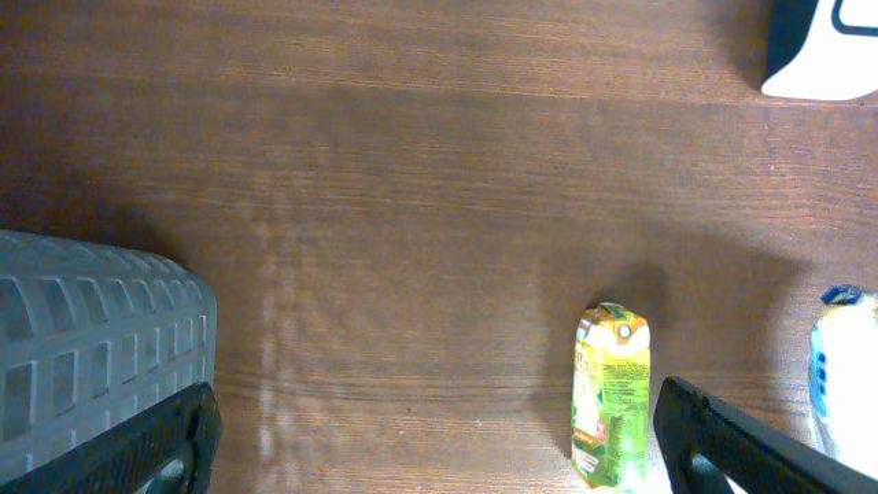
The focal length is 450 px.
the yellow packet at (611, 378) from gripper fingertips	26.8 centimeters
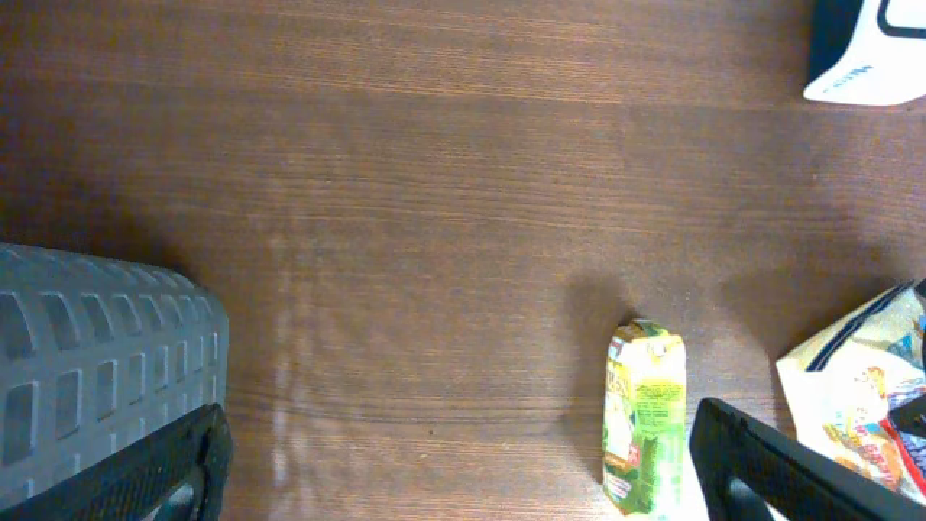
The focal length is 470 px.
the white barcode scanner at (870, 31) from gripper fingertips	41.1 centimeters
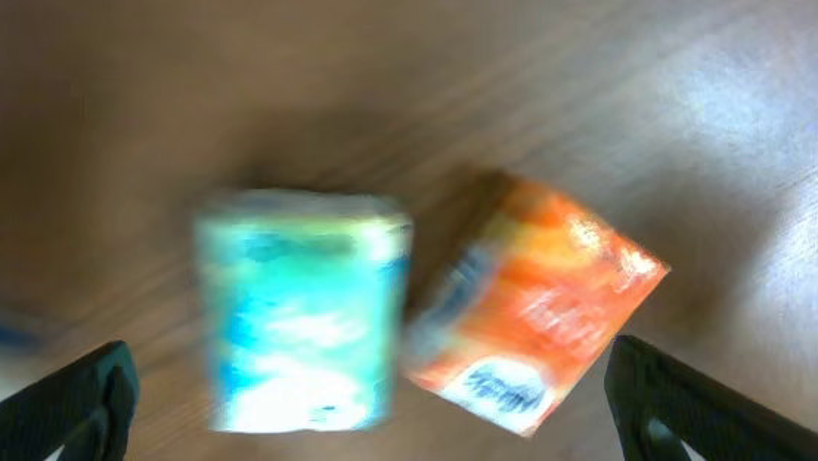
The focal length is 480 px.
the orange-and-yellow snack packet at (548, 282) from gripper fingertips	7.8 centimeters
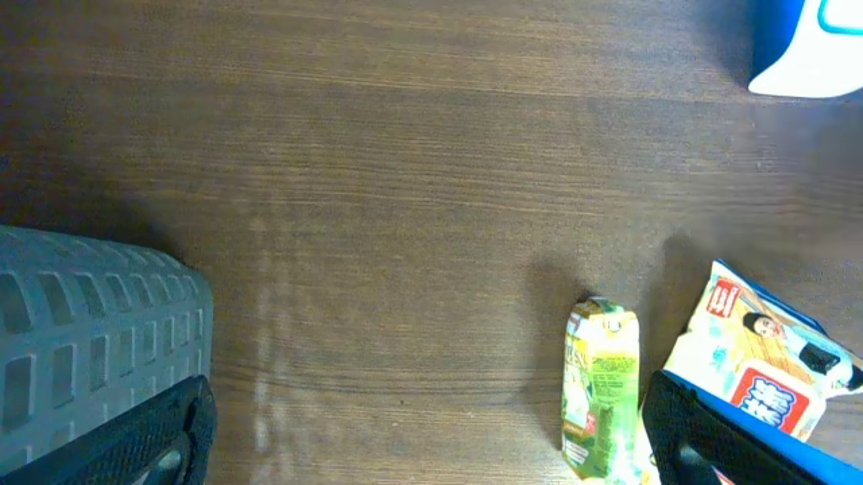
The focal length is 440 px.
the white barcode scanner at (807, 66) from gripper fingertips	43.0 centimeters
